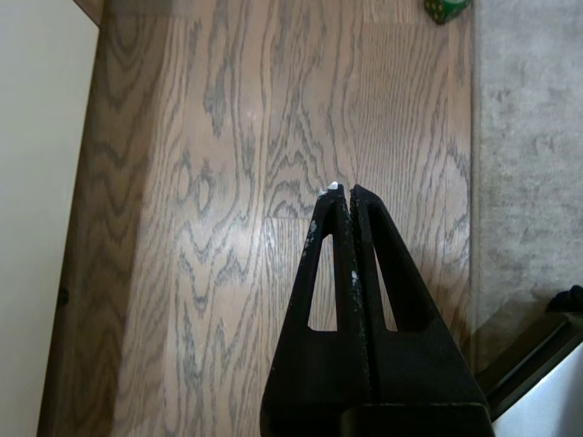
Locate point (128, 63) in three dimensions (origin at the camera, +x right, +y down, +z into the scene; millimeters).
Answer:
(-243, -232, 643)

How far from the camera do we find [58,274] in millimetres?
492

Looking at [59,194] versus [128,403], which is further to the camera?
[128,403]

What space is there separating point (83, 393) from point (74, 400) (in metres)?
0.016

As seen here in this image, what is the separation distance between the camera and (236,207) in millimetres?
617

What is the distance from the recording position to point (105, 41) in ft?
2.122

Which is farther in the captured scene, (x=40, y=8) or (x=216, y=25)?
(x=216, y=25)

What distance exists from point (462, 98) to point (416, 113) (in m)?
0.072

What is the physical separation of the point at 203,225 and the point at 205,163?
0.298 ft

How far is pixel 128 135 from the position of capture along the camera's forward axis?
0.635m

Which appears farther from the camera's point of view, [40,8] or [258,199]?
[258,199]

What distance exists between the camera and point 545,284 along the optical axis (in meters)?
0.578

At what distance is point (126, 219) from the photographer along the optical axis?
62.6 centimetres

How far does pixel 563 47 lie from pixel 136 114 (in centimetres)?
63.7

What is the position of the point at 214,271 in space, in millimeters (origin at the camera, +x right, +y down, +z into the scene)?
(-110, 75, 612)

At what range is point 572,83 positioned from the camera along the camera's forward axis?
0.599m

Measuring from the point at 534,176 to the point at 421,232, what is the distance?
18.0 centimetres

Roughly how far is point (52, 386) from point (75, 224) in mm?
233

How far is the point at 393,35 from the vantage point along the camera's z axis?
24.57 inches

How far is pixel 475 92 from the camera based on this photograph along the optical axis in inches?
23.99

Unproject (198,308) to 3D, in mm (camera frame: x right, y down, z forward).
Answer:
(-132, 128, 609)
